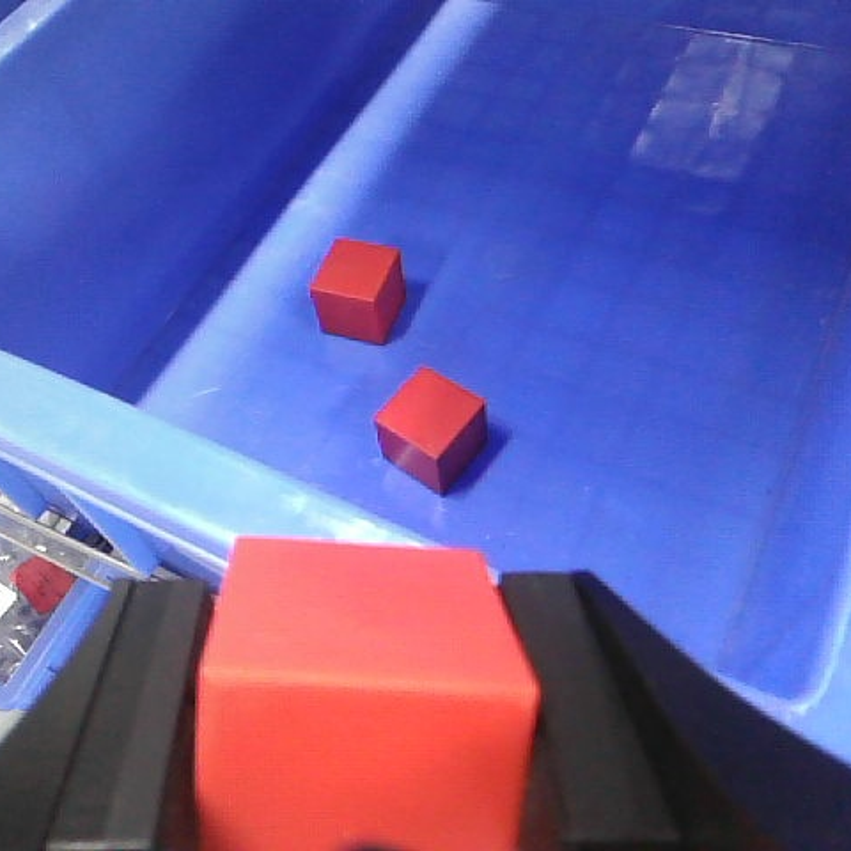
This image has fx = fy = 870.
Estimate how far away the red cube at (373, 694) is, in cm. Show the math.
True span ≈ 3.3 cm
Opposite edges: (197, 694), (539, 694)
Apparent span = 539 - 197 = 342 px
Distance = focal length × true span / apparent span = 870 × 3.3 / 342 = 8.4 cm
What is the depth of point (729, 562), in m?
0.354
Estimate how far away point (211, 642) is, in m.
0.089
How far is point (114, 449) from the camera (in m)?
0.226
